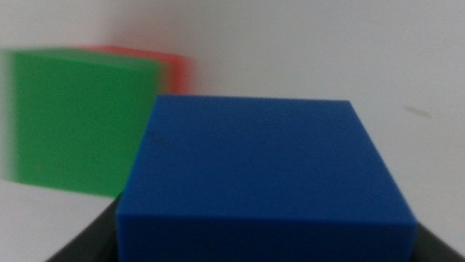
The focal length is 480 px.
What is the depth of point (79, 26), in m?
0.264
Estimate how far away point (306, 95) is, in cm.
25.8
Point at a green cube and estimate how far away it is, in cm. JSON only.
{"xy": [80, 93], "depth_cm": 17.8}
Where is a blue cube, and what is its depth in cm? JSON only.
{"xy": [262, 207], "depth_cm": 8.7}
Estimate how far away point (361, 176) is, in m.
0.103
